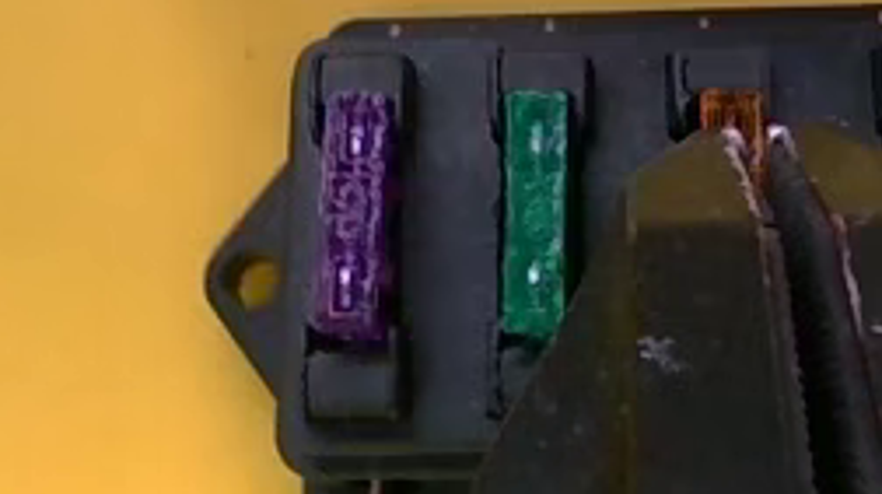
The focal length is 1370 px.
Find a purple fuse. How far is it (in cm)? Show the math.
Pixel: (351, 289)
Edge pixels: (348, 345), (366, 93)
Size in pixels = sqrt((366 - 348)^2 + (345 - 93)^2) = 253 px
Actual size ≈ 1.9 cm
Distance from the camera = focal length * actual size / size in pixels = 1370 * 1.9 / 253 = 10.3 cm
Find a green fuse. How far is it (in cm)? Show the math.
Pixel: (533, 289)
Edge pixels: (532, 341), (538, 92)
Size in pixels = sqrt((538 - 532)^2 + (341 - 92)^2) = 249 px
Actual size ≈ 1.9 cm
Distance from the camera = focal length * actual size / size in pixels = 1370 * 1.9 / 249 = 10.5 cm
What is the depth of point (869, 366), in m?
0.067
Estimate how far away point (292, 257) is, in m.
0.107
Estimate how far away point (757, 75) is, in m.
0.111
